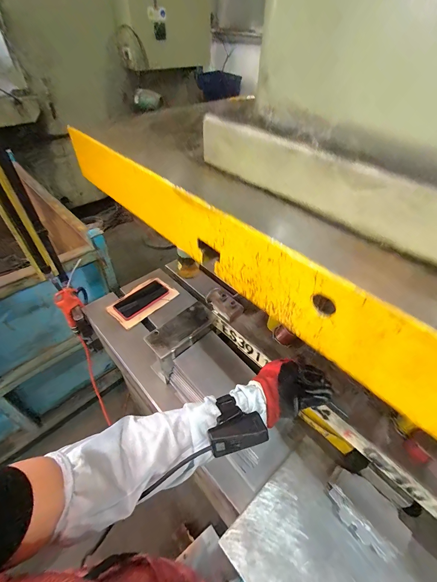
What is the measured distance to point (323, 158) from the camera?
0.248 m

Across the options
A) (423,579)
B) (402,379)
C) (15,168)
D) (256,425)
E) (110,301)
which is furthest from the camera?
(15,168)

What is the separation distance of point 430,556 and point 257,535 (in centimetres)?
29.5

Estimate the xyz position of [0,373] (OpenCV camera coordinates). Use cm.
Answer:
(-85.6, 32.4, 106.7)

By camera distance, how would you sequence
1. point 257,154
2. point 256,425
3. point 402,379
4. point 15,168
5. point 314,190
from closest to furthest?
point 402,379 < point 314,190 < point 257,154 < point 256,425 < point 15,168

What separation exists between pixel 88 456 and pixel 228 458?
1.160 ft

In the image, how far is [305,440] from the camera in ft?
1.962

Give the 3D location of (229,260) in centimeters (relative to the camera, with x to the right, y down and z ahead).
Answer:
(1.2, -3.5, 30.6)

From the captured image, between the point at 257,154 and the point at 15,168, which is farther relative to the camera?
the point at 15,168

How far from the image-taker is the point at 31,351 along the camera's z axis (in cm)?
112.6

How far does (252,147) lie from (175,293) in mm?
637

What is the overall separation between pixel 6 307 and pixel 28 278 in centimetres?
18.8

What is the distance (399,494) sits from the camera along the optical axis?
46.9cm

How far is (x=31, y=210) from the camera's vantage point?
1.193 metres

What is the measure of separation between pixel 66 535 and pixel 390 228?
41.0cm

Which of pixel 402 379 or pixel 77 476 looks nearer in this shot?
pixel 402 379

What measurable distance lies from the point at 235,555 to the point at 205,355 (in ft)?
1.158

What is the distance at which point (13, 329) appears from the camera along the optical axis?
1.051m

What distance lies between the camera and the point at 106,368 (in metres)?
1.559

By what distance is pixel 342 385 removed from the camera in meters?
0.543

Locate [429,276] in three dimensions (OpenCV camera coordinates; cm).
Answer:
(16.6, -1.1, 21.5)

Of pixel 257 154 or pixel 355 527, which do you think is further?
pixel 355 527

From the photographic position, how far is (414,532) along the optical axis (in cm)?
48.8
